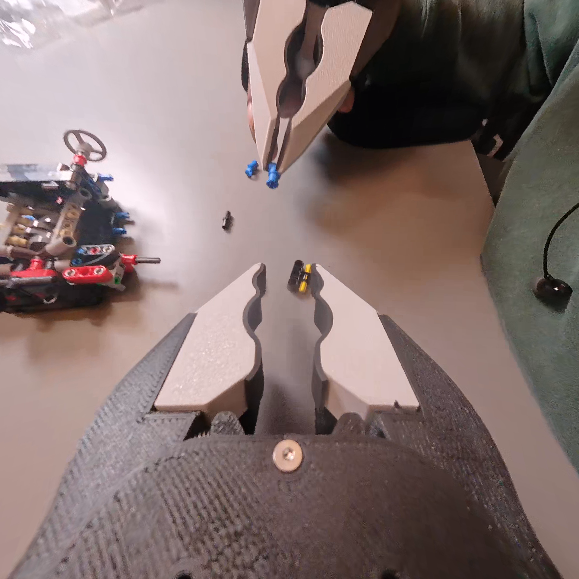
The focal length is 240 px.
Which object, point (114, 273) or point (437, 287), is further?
point (437, 287)

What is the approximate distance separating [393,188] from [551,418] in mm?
209

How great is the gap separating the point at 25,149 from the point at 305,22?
26.3 cm

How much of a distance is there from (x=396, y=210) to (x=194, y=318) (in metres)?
0.205

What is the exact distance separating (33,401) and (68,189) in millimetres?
127

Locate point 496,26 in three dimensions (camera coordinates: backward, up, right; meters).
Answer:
(-0.209, 0.227, 0.178)

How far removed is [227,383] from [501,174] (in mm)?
328

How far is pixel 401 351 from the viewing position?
0.079 meters

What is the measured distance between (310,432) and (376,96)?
0.319m

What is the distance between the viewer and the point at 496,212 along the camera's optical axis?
0.674 ft

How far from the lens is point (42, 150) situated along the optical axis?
0.728 ft

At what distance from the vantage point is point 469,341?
6.87 inches

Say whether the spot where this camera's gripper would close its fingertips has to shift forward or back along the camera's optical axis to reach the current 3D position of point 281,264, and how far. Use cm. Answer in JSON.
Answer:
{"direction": "forward", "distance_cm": 3.8}

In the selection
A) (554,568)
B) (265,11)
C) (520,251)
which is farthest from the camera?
(520,251)

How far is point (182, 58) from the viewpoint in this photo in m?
0.306

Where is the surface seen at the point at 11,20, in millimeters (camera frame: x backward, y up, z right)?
(-294, 324, -335)

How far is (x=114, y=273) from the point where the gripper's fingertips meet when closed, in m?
0.113

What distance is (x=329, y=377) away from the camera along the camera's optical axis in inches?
2.78

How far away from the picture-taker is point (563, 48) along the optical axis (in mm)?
197

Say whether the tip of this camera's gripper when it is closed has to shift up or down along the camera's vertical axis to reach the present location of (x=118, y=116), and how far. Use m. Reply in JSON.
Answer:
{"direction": "up", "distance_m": 0.164}

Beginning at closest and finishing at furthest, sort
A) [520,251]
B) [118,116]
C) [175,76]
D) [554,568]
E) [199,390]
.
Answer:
[554,568], [199,390], [520,251], [118,116], [175,76]

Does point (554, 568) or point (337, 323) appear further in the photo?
point (337, 323)

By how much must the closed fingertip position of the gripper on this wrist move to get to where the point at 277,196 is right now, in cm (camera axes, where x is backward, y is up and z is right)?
(-6.7, 7.0, -1.1)

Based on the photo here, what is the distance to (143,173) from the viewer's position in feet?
0.719

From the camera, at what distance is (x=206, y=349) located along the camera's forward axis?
79mm

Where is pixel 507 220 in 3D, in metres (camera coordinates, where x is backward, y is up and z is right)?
(-0.195, 0.055, 0.175)

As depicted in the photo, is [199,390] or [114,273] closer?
[199,390]
